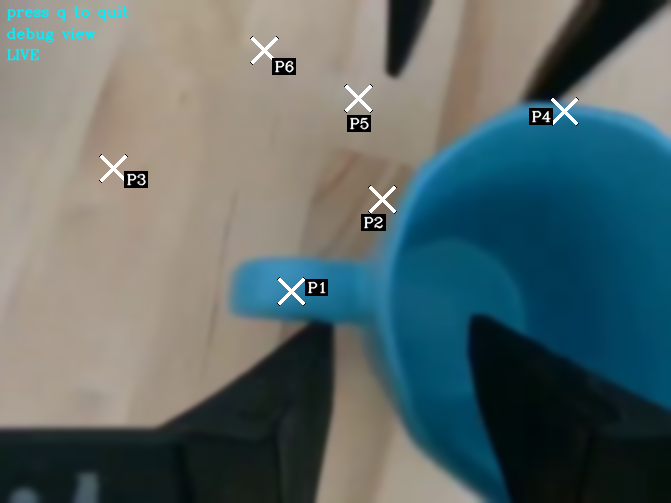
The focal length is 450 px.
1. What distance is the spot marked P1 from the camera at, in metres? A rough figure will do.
0.10 m
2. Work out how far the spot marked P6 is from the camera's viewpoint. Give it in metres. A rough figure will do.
0.19 m
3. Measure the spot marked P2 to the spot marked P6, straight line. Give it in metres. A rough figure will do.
0.08 m
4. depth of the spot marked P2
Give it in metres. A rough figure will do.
0.19 m
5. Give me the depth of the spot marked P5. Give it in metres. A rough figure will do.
0.19 m
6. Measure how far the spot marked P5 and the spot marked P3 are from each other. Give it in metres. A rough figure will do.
0.10 m
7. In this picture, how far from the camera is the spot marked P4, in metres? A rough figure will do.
0.09 m
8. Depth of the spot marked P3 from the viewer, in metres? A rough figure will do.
0.18 m
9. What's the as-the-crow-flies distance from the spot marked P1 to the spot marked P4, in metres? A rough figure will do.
0.07 m
